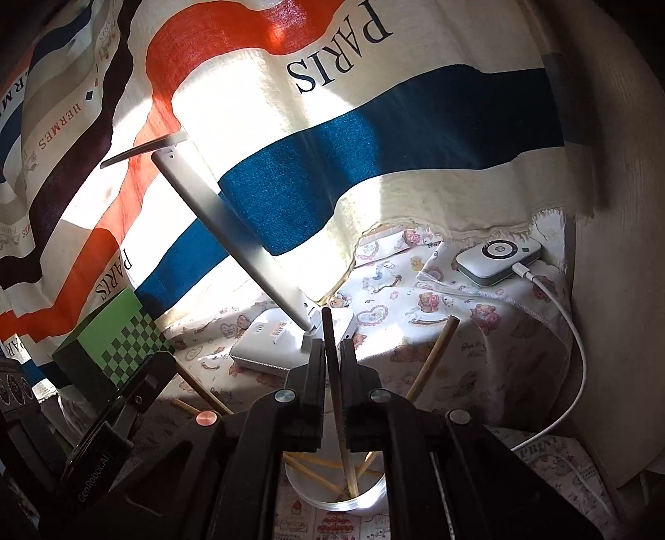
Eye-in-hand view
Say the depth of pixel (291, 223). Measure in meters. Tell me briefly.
Looks like 0.155 metres.
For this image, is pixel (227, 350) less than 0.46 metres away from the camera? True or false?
True.
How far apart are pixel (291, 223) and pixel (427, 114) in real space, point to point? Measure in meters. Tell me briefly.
The distance is about 0.111 metres.
